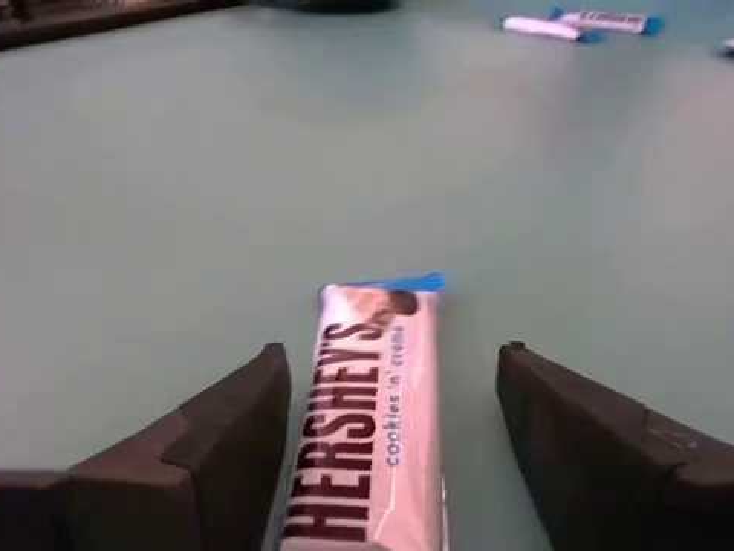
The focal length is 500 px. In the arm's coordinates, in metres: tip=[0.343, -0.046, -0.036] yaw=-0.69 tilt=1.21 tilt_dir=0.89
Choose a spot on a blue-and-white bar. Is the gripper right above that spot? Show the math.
Blue-and-white bar: pixel (370, 421)
Where the gripper would land: (397, 367)
Error right in the picture ≈ -0.006 m
Error up in the picture ≈ -0.016 m
Picture right, in the arm's axes = (cos(yaw), sin(yaw)) = (cos(-0.69), sin(-0.69)) = (0.771, -0.637)
Picture up, in the arm's axes = (-sin(yaw), cos(yaw)) = (0.637, 0.771)
Move = error right * picture right + error up * picture up = -0.006 * (0.771, -0.637) + (-0.016) * (0.637, 0.771) = (-0.015, -0.009) m
Target = tip + move = (0.343, -0.046) + (-0.015, -0.009) = (0.328, -0.055) m
Distance to move = sqrt((-0.015)^2 + (-0.009)^2) = 0.017 m
Lined up (within 0.02 m)? 0.017 < 0.02, so yes
